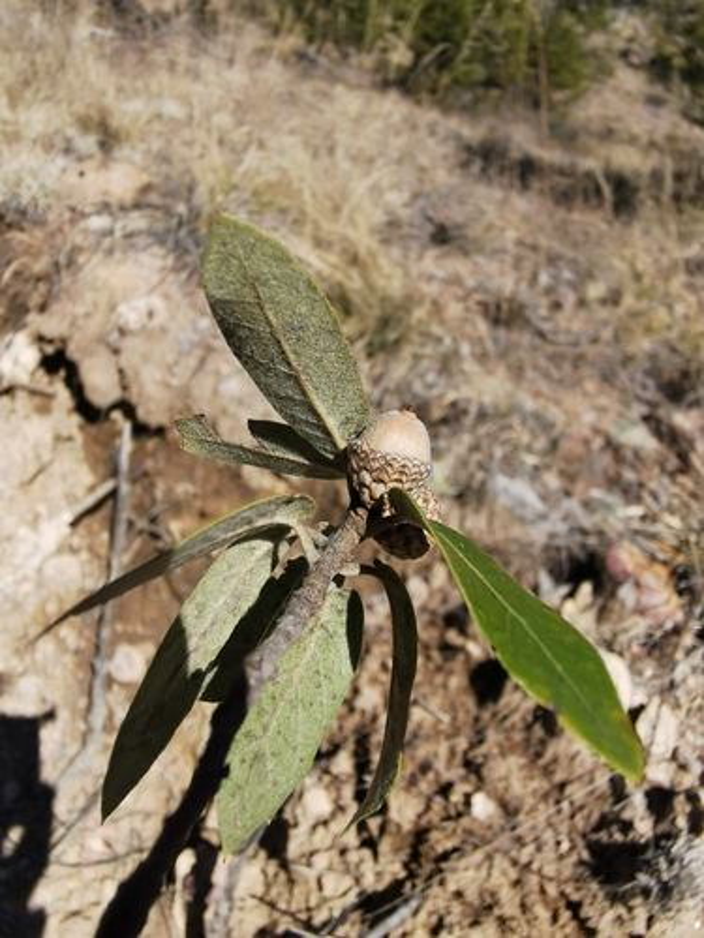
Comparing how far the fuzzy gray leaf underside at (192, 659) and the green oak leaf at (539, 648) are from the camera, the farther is the fuzzy gray leaf underside.
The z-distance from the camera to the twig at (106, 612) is 440 mm.
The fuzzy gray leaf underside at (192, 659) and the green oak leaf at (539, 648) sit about 68 mm from each other.
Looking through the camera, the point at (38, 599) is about 453 mm away.
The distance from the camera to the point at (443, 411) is 541 mm.
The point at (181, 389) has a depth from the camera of 520 mm.
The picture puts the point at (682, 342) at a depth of 610 mm.
